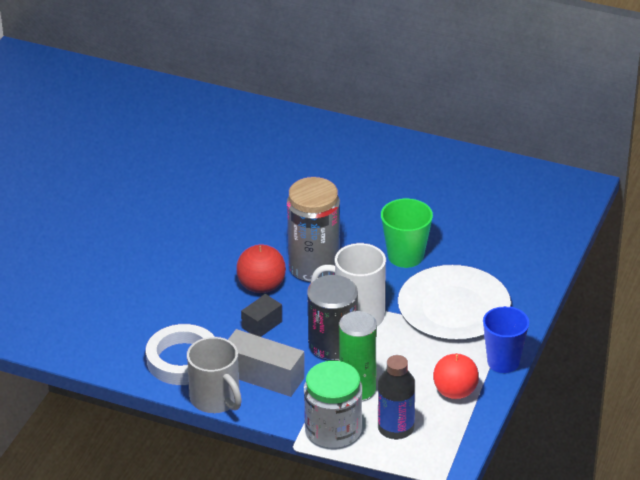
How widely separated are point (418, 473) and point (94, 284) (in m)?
0.639

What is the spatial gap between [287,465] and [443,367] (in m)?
1.226

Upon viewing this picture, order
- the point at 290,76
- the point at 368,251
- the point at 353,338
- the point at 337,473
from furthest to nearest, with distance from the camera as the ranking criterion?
the point at 337,473 > the point at 290,76 > the point at 368,251 > the point at 353,338

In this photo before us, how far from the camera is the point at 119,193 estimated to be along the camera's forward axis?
10.938ft

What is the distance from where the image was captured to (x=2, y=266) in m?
3.192

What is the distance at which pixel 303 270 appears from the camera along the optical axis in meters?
3.138

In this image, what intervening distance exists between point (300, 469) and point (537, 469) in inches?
20.09

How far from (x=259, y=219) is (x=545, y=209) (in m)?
0.464

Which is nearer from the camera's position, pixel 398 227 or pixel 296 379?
pixel 296 379

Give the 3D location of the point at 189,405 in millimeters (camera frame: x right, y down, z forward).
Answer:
(-189, 240, 2946)

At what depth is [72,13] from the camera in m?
3.601

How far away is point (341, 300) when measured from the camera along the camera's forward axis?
2.952 m

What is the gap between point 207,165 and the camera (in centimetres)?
339.1

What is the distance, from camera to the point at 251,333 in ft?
10.046

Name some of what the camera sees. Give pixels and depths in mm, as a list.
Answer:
- block (268, 363): 2936 mm

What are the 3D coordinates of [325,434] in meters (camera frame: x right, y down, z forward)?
(0.008, 0.273, 2.852)

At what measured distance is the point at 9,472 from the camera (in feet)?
13.390

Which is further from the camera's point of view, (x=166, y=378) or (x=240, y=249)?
(x=240, y=249)
